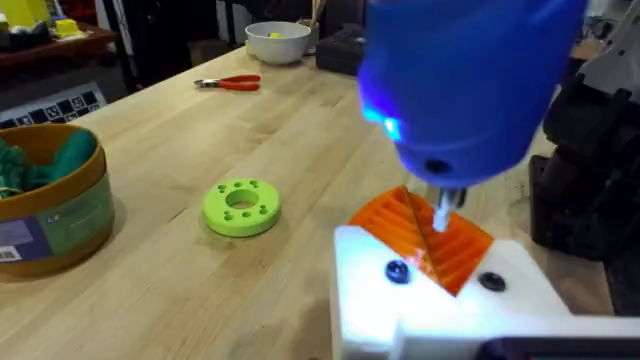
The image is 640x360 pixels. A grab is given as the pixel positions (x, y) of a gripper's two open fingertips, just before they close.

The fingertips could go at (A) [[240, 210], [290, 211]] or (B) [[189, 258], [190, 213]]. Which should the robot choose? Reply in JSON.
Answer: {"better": "A", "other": "misses"}

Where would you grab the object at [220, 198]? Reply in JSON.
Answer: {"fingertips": [[225, 252], [245, 205]]}

